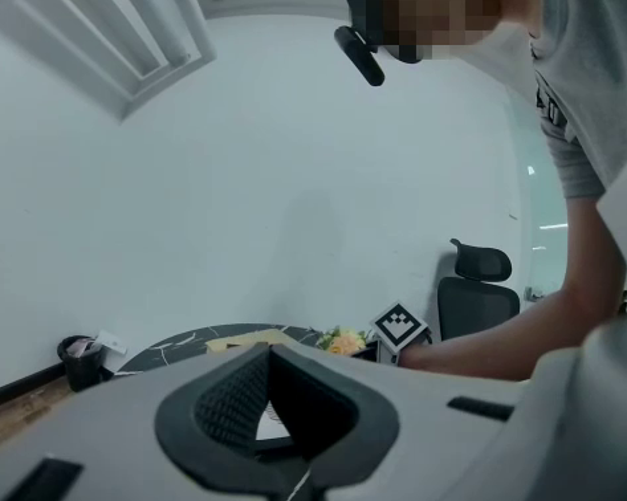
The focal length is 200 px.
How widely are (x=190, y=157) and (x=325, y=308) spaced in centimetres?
92.3

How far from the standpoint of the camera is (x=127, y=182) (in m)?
0.723

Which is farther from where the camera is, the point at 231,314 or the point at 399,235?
the point at 399,235

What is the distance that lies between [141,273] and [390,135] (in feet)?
4.475

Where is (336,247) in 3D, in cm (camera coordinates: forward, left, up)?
(83.2, -9.3, 1.4)

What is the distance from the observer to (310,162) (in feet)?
2.732

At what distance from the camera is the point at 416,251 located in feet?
2.870

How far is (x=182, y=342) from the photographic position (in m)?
0.412

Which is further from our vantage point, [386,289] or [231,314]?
[386,289]

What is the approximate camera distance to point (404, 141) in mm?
890

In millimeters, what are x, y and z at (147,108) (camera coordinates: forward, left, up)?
(744, 898, 840)

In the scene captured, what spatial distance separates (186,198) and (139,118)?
0.653 m

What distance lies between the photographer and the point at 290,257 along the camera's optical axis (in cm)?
80.9

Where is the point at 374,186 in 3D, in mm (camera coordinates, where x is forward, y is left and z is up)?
(862, -271, 278)

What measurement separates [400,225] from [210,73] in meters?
1.275

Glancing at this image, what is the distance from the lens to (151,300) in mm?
725

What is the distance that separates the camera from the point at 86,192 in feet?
2.113

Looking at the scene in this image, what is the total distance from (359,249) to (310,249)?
0.205 metres

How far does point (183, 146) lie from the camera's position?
30.20 inches

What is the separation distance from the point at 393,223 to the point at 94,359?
170.7 cm

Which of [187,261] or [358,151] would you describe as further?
[358,151]
